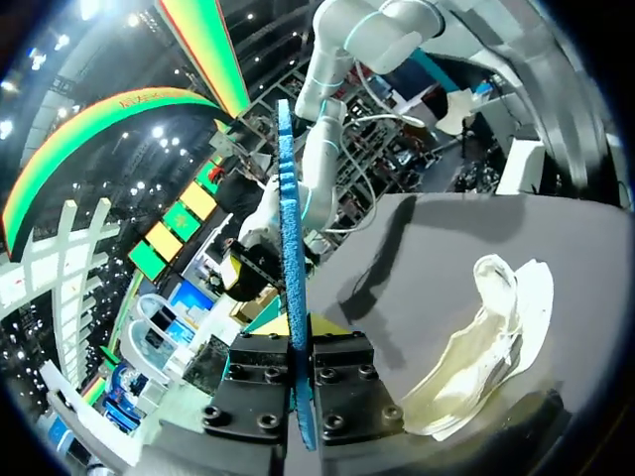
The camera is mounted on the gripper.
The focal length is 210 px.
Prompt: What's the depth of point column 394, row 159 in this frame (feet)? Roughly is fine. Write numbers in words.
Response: Eight feet

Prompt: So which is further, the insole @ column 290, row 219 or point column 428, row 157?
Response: Point column 428, row 157

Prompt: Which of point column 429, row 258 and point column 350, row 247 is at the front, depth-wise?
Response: Point column 429, row 258

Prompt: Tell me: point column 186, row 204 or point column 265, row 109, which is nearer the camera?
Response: Point column 265, row 109

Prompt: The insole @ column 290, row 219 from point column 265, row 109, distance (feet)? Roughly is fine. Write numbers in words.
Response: Eight feet

